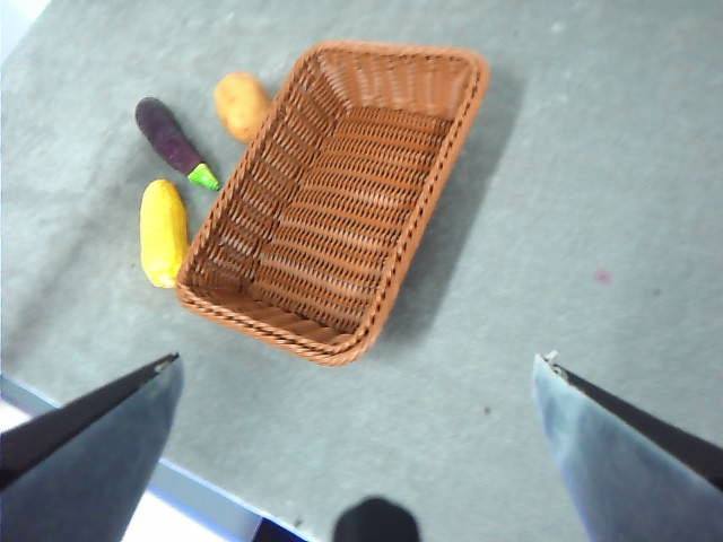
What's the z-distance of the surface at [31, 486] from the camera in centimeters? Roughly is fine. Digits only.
6
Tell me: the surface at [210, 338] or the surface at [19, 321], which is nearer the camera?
surface at [210, 338]
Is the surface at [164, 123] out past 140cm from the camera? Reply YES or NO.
NO
